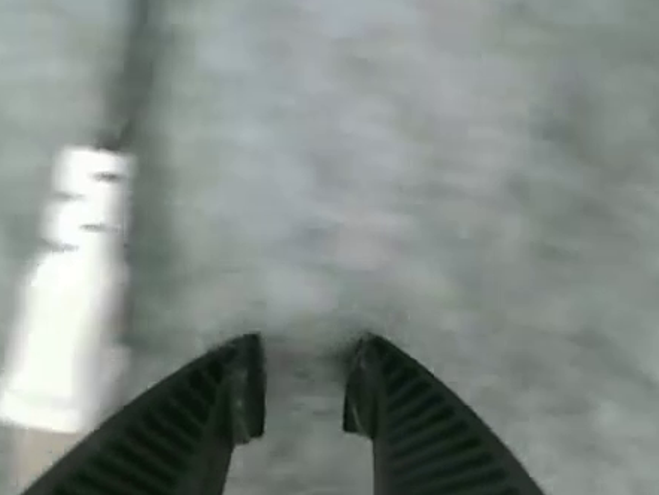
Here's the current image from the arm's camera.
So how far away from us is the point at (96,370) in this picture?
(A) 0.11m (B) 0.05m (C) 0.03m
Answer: (A) 0.11m
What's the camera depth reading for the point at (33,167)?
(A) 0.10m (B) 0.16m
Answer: (A) 0.10m
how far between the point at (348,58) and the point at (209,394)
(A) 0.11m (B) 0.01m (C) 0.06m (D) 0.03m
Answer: (C) 0.06m
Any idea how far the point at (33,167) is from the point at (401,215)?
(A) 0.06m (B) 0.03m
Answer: (A) 0.06m
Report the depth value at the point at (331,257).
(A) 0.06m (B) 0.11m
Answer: (B) 0.11m
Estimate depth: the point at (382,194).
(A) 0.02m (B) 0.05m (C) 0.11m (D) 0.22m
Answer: (C) 0.11m
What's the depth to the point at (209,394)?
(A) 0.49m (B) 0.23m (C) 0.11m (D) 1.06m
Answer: (C) 0.11m
